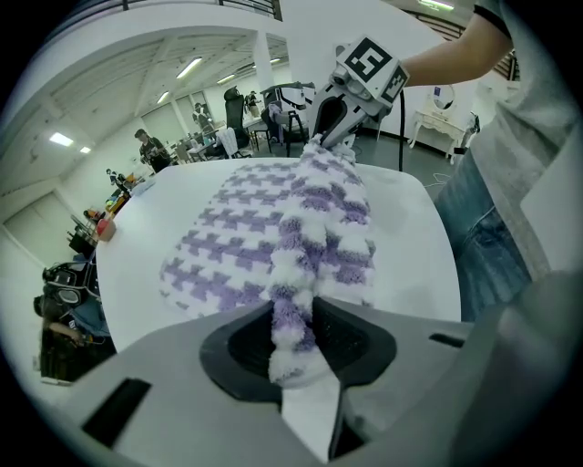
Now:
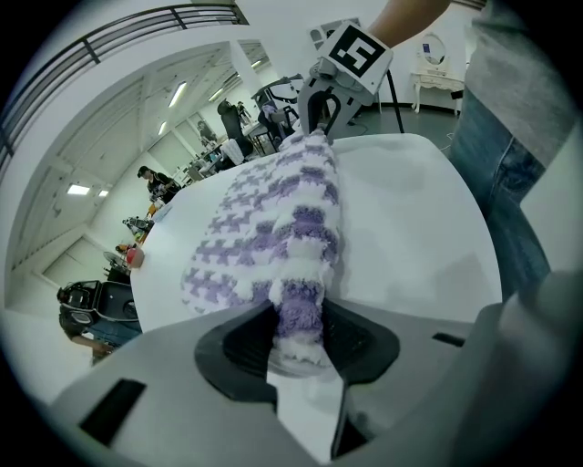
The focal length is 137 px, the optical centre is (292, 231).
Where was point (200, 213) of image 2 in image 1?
[190, 200]
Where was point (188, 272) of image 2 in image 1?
[170, 261]
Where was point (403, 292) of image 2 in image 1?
[384, 308]
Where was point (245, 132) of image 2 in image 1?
[245, 124]
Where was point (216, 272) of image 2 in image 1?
[206, 267]
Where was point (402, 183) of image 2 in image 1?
[393, 218]
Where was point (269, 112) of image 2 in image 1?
[274, 111]
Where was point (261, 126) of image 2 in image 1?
[262, 123]
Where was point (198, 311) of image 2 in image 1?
[180, 307]
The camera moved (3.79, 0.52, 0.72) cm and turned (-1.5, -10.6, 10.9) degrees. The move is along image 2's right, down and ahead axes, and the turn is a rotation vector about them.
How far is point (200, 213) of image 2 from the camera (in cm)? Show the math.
Same point in image 1: (190, 200)
Lens distortion: too large to triangulate
Depth by eye ~ 33.3 cm
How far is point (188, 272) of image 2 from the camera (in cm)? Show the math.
Same point in image 1: (170, 261)
Lens distortion: too large to triangulate
Depth by eye ~ 22.3 cm
